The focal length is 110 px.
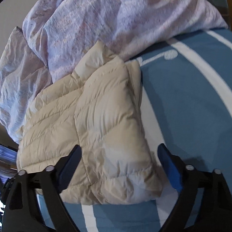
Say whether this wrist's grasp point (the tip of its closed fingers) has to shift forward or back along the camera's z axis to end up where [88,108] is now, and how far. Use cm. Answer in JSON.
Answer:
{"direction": "forward", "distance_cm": 2.8}

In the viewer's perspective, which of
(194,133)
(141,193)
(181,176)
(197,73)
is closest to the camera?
(181,176)

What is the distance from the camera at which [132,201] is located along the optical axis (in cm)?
8.7

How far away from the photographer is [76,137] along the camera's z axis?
15.8 cm

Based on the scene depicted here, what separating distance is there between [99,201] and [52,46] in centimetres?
33.8

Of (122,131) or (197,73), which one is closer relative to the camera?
(122,131)

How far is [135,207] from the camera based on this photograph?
0.104 meters

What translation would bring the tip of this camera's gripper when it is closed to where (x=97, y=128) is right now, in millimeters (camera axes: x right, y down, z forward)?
(-28, -22, 7)

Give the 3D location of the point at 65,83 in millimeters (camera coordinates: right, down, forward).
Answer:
(-113, -72, 222)

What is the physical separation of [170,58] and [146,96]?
0.099 meters

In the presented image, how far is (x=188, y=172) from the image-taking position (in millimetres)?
59

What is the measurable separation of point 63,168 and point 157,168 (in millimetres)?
103

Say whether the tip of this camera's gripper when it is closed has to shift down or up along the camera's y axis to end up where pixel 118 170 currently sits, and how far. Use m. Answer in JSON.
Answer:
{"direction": "down", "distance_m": 0.019}

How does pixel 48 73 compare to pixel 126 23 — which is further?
pixel 48 73

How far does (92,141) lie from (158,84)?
0.439ft

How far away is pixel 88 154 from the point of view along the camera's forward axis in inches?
5.32

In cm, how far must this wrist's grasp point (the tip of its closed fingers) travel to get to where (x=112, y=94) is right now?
6.5

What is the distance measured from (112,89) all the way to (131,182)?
112 millimetres

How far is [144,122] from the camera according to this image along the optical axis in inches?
5.99

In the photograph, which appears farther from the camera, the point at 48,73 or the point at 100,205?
the point at 48,73

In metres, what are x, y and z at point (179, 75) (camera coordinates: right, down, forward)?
(0.103, -0.066, 0.150)

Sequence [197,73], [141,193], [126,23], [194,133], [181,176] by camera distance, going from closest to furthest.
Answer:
[181,176]
[141,193]
[194,133]
[197,73]
[126,23]

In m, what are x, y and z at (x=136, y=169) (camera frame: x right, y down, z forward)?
(0.019, 0.050, 0.094)

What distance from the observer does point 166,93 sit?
15.2 centimetres

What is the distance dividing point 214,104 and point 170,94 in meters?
0.069

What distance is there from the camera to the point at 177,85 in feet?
0.478

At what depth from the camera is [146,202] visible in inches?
3.96
